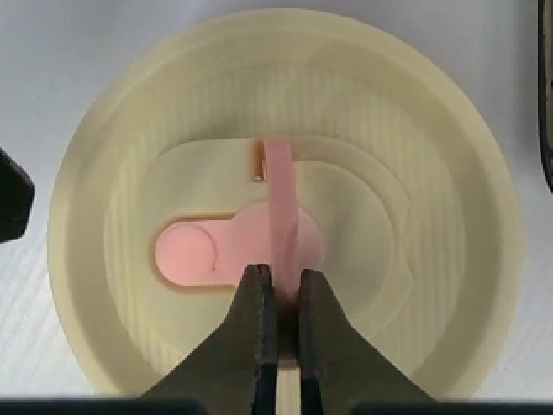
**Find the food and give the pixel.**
Food not found

**How far back from the lens is the round cream plastic lid @ 426,227? A rough figure will do.**
Around 157 millimetres

**Depth reading at point 88,167? A rough figure will do.**
Around 163 millimetres

